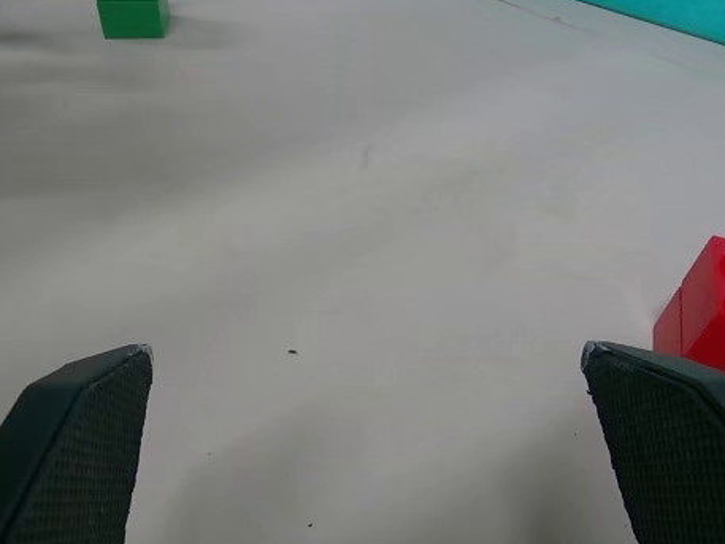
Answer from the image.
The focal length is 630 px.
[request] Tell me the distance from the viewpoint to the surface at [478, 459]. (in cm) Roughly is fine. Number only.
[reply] 14
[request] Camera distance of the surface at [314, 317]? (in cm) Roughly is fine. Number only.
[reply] 18
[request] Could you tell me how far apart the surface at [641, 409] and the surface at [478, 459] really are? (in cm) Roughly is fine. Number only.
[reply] 6
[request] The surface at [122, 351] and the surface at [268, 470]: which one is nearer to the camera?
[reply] surface at [122, 351]
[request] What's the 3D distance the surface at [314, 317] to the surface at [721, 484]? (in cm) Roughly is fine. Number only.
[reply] 12
